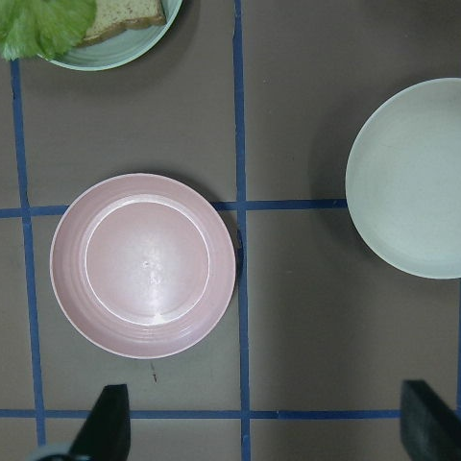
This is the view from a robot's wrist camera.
Which vertical way does the arm shift, in its camera's picture, to aim straight at the white plate seen at (x=441, y=177)?

up

Check whether the pink plate seen at (x=143, y=266) sits less than 64 centimetres away from the jaw tips.

yes

Is the white plate seen at (x=441, y=177) located at the right of the gripper, in this picture?

yes

What distance separates the white plate seen at (x=441, y=177) from the camera? No need to be exact.

47 centimetres

